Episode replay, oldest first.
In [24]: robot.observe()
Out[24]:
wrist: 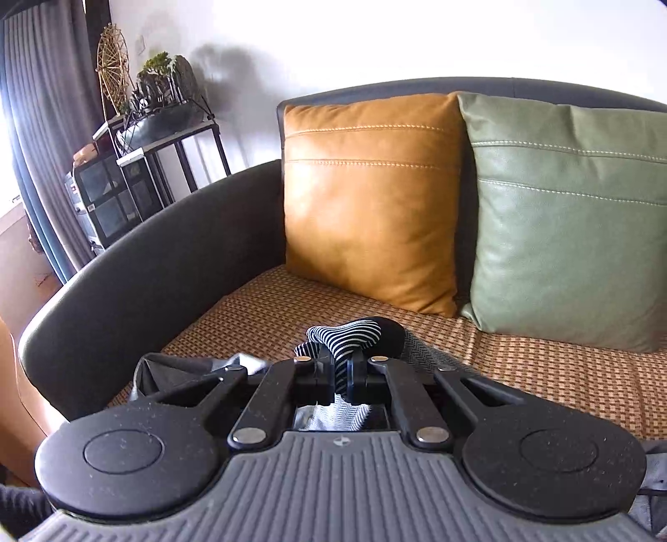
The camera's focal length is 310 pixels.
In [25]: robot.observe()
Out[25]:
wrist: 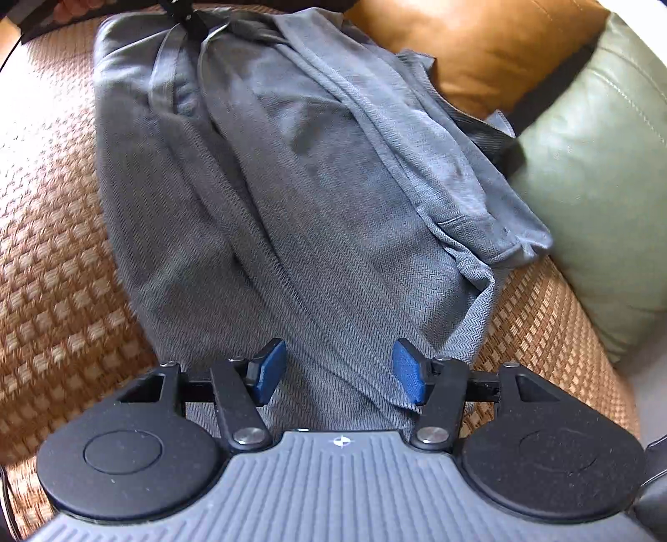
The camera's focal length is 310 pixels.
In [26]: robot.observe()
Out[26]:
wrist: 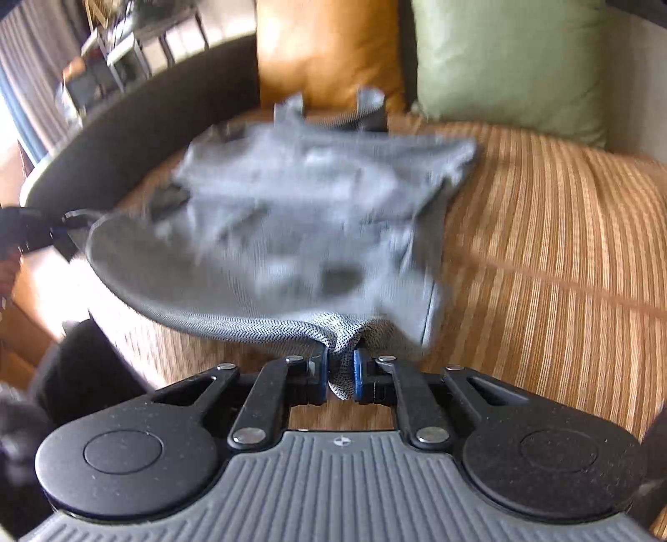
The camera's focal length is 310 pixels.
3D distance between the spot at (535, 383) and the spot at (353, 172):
308 millimeters
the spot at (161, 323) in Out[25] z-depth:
131 millimeters
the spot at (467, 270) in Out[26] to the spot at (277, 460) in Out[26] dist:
269 millimeters
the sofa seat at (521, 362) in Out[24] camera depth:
421 millimeters
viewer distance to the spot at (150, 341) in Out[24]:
604 millimeters
